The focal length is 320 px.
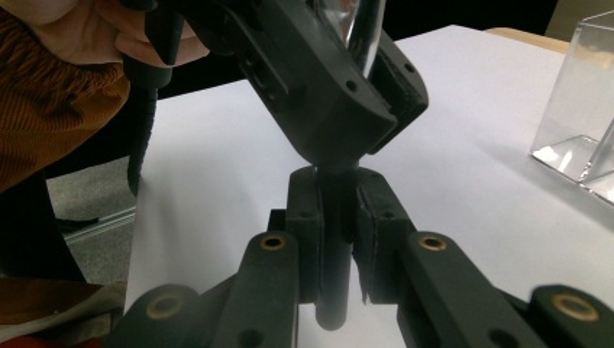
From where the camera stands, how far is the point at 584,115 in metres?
0.201

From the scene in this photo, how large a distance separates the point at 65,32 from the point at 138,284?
0.152 m

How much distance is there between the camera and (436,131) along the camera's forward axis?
294mm

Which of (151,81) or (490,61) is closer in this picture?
(151,81)

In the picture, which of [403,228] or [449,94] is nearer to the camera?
[403,228]

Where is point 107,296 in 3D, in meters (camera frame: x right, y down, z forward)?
(-0.224, 0.139, 0.352)

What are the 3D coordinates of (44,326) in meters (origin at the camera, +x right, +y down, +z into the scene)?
(-0.231, 0.135, 0.275)

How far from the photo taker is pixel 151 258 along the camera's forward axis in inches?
8.75

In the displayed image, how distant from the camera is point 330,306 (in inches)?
3.74

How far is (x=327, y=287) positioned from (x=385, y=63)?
6.4 centimetres

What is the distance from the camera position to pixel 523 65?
1.219 ft

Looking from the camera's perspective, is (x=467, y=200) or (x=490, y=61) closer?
(x=467, y=200)

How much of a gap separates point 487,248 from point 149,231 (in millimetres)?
239

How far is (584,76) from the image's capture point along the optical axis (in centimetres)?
19.4

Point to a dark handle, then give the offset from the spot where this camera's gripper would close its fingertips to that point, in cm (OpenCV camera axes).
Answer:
(333,289), offset (-0.1, 2.8, -1.9)

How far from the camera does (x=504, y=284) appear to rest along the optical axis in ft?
0.568

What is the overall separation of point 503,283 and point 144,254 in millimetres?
233

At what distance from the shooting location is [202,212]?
0.828ft
